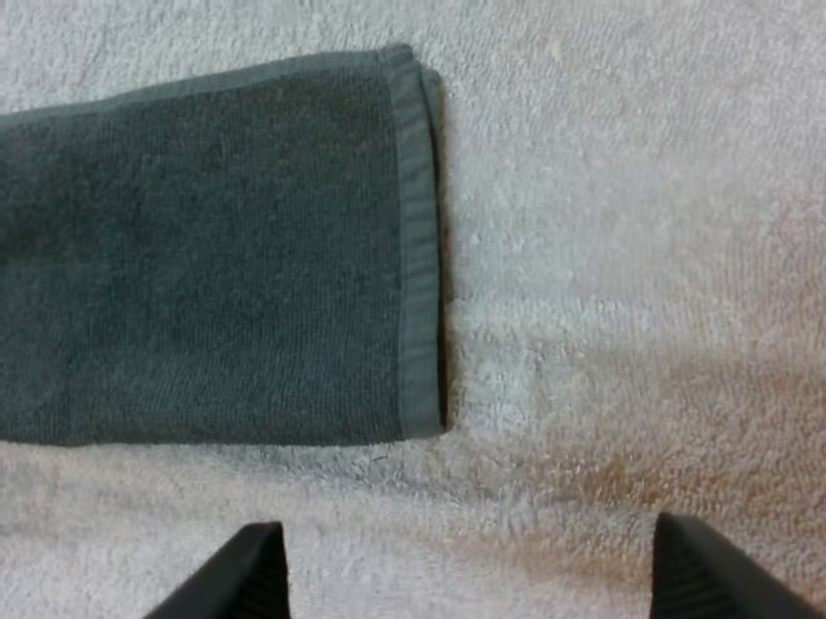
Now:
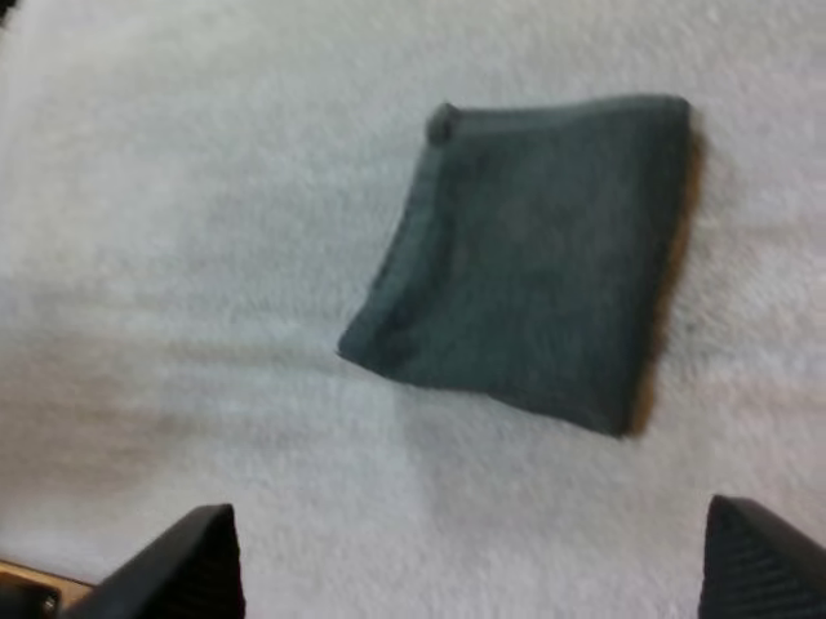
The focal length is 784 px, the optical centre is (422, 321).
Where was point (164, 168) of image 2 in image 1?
out of view
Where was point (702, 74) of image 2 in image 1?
[542, 131]
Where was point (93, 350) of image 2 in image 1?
out of view
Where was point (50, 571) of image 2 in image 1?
out of view
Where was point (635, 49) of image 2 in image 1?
[461, 81]
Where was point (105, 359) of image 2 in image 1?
out of view
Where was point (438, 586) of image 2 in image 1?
out of view
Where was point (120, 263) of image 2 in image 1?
out of view
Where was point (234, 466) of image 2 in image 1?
out of view
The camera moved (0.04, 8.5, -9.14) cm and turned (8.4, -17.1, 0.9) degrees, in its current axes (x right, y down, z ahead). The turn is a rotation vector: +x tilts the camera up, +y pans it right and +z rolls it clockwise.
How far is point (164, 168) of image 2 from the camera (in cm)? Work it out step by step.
Same point in image 1: out of view, so can't triangulate
Depth by eye ~ 58.2 cm
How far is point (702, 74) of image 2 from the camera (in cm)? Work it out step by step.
Same point in image 1: (542, 131)
Lens distortion: small
Corrected for the turn = (542, 131) rotated by (-8.4, 17.1, -0.9) degrees = (792, 234)
Parallax in y = 234 - 74 = 160 px
Pixels from centre = 234 - 321 = -87 px
Depth = (focal length * move down - pixels from centre * move ahead) / parallax = (784 * 8.5 - (-87) * (-9.14)) / 160 = (6664 - 795.18) / 160 = 5868.82 / 160 = 36.7 cm
